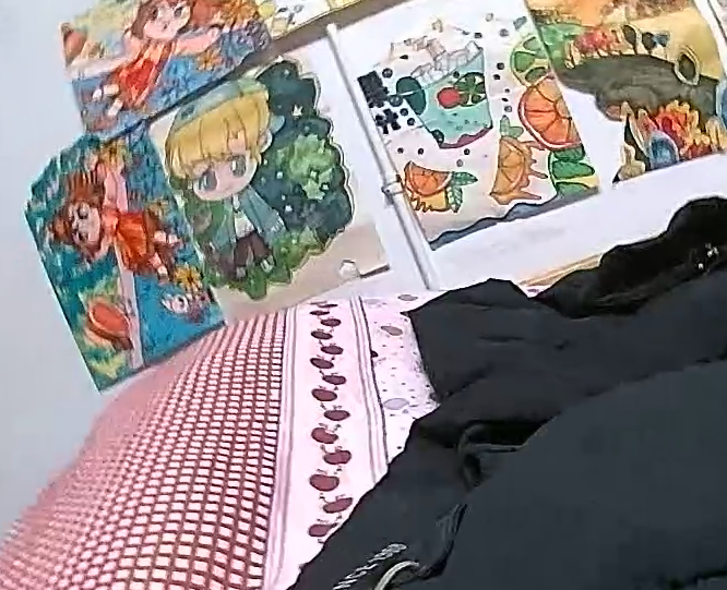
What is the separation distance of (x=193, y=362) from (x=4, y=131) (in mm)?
712

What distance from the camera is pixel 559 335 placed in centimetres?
46.0

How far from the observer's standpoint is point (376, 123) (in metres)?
0.94

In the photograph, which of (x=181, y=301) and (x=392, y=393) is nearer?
(x=392, y=393)

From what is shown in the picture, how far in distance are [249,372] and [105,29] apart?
2.414 feet

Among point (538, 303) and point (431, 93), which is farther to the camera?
point (431, 93)

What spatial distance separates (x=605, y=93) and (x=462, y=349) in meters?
0.59

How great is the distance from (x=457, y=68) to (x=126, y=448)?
703 mm

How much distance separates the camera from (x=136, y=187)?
3.176ft

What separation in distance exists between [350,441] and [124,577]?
192 millimetres

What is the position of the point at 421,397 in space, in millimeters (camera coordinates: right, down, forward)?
(44, 77, 497)

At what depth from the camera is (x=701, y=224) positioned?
0.47 m

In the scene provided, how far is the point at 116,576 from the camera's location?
28.8cm

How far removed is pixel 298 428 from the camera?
451 millimetres

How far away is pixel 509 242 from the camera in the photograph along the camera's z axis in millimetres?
933

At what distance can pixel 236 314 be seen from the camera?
3.187ft

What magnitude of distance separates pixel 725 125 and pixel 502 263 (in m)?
0.40

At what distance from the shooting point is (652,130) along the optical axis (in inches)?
35.48

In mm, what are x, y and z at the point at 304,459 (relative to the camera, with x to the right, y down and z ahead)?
(-39, 102, 418)

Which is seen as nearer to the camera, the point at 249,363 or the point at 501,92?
the point at 249,363

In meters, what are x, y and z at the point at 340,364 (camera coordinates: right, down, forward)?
(-0.019, 0.056, 0.541)
